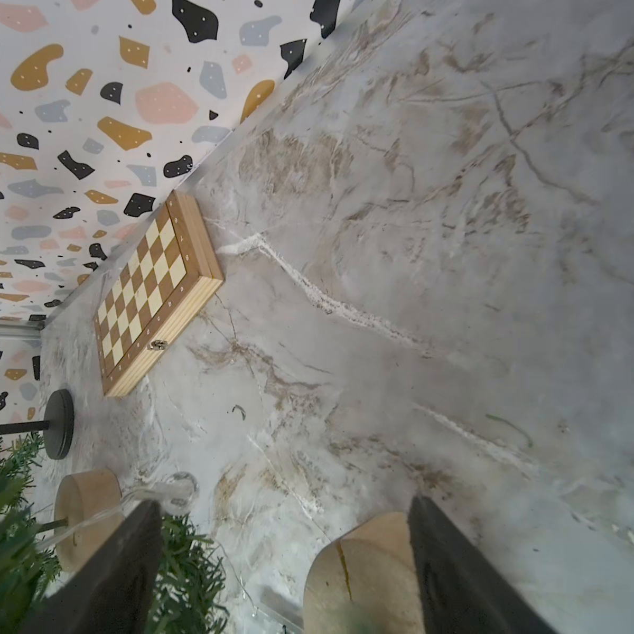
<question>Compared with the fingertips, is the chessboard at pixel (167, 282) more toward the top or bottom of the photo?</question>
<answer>Top</answer>
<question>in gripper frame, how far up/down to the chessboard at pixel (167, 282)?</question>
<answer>Down: 5.6cm</answer>
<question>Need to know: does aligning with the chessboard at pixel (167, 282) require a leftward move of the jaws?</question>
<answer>Yes</answer>
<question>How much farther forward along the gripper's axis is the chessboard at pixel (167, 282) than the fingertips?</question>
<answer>29.9cm</answer>
